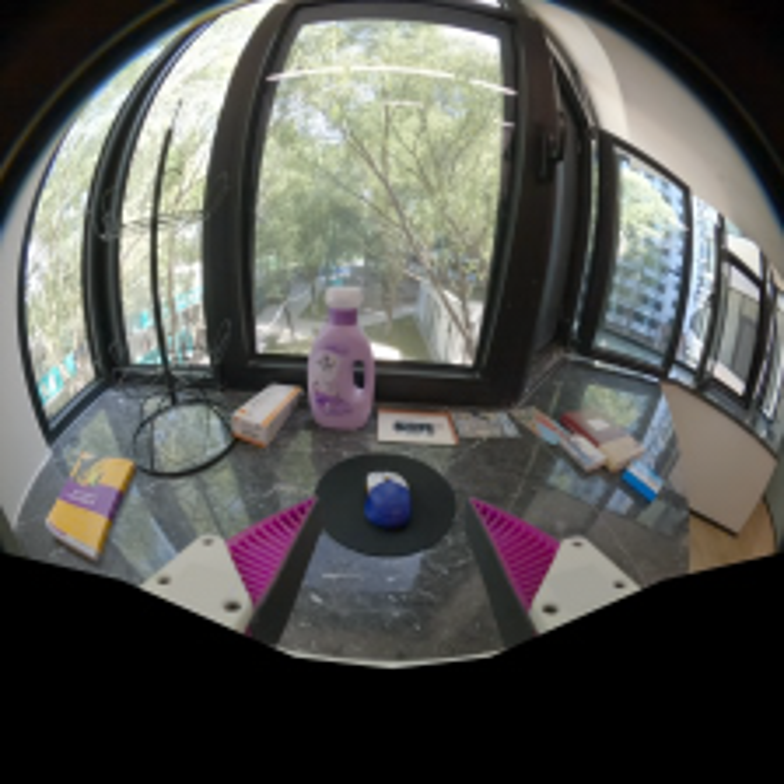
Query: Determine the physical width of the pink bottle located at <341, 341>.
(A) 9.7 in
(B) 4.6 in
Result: B
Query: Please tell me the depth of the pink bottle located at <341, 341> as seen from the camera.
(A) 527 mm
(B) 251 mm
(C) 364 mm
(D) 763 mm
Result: A
